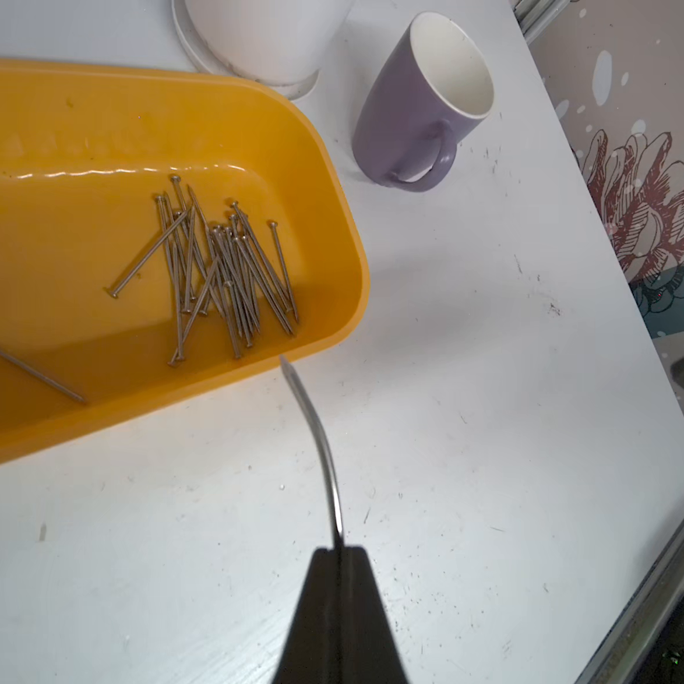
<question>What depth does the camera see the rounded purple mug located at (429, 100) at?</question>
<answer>274 millimeters, roughly.</answer>
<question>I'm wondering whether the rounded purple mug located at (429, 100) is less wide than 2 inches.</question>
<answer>no</answer>
